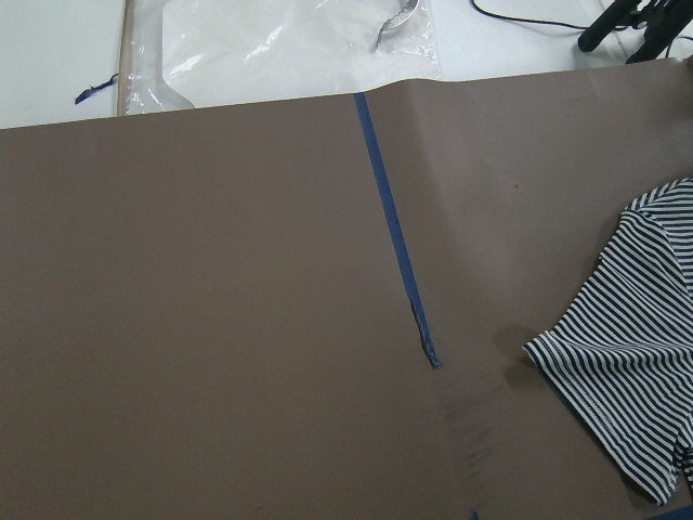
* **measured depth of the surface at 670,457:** 37.3 centimetres.
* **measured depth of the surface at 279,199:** 41.6 centimetres.
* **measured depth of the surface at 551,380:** 39.5 centimetres.
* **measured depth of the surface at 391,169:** 43.9 centimetres.
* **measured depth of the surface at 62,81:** 53.3 centimetres.
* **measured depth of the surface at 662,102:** 50.6 centimetres.
